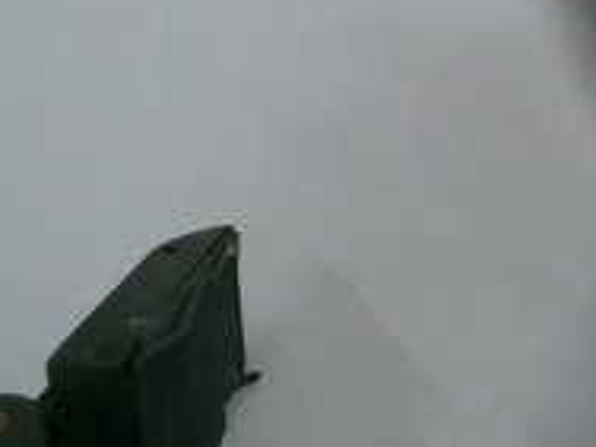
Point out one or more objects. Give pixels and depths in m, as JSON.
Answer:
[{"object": "desk", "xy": [61, 45], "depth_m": 0.151}]

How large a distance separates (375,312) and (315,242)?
17 millimetres

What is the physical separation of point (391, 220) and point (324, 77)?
0.115ft

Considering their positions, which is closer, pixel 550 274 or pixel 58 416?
pixel 58 416

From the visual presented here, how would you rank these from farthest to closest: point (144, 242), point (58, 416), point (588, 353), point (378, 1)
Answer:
point (378, 1)
point (144, 242)
point (588, 353)
point (58, 416)

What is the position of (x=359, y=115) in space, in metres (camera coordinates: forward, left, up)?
(0.131, -0.012, 0.020)

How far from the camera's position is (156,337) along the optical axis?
0.066m

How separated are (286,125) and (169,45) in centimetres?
3.3

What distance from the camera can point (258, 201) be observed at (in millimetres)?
125

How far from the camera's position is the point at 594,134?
0.403 ft

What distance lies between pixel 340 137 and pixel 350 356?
0.042 meters

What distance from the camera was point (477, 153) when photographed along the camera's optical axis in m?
0.124

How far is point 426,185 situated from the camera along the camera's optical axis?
0.399 feet

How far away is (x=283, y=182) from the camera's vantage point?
0.126 metres

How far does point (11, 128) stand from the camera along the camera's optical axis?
0.462ft

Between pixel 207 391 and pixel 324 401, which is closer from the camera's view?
pixel 207 391

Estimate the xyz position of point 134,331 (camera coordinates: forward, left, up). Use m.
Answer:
(0.066, 0.015, -0.010)

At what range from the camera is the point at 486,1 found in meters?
0.143
